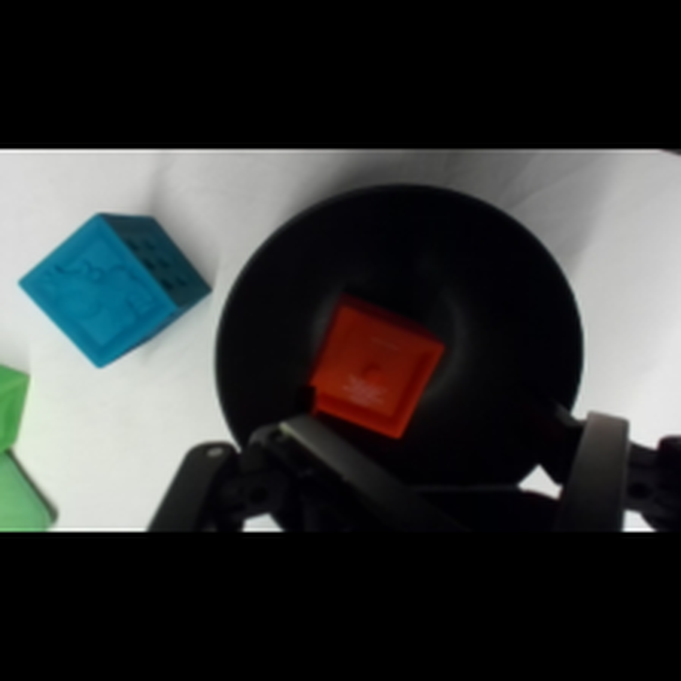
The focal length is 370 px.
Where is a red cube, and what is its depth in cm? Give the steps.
Pixel: (375, 369)
Edge pixels: (322, 350), (421, 391)
Apparent size = √((421 − 322)² + (391 − 350)²) = 107 px
Real size ≈ 5.7 cm
Distance from the camera = focal length × real size / apparent size = 370 × 5.7 / 107 = 19.7 cm
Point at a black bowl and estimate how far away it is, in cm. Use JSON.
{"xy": [478, 266], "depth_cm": 20.3}
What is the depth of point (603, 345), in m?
0.238
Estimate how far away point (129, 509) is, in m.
0.270
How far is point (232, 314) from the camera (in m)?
0.173
